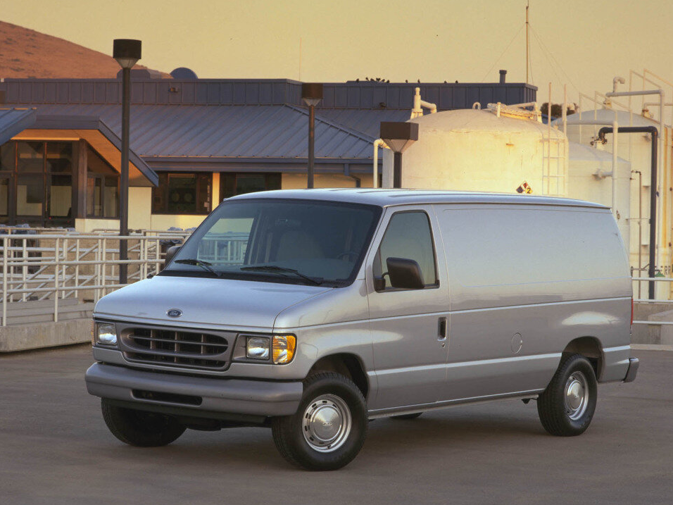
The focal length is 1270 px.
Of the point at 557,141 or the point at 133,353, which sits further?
the point at 557,141

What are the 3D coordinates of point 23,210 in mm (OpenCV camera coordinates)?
(-9757, -1295, 39652)

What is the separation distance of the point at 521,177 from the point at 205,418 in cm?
2004

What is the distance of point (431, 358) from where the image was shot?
9487 mm

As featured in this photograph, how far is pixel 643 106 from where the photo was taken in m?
42.4

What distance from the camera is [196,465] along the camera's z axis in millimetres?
8833

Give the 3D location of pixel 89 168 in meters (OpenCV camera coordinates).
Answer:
(-7.62, -2.58, 39.15)

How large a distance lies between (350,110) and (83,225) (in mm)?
19208

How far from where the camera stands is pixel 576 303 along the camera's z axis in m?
10.9

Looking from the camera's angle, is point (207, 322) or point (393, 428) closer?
point (207, 322)

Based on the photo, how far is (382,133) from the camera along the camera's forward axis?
2179cm

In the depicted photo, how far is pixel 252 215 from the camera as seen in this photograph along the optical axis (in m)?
9.87

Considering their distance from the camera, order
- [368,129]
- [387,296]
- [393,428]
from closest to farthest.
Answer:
[387,296] → [393,428] → [368,129]

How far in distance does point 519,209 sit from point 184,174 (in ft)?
118

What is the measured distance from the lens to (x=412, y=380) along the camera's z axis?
9323mm

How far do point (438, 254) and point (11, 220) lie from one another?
3154 centimetres

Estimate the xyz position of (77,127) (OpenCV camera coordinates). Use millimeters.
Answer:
(-7464, -3585, 36583)

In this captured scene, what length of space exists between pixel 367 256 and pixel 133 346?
70.1 inches

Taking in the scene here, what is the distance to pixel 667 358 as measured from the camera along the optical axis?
17583mm

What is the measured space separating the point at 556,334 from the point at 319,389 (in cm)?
284

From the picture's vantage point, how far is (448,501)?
7.82 metres

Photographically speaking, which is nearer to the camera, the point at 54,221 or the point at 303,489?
the point at 303,489

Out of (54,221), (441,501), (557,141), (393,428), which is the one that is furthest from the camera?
(54,221)
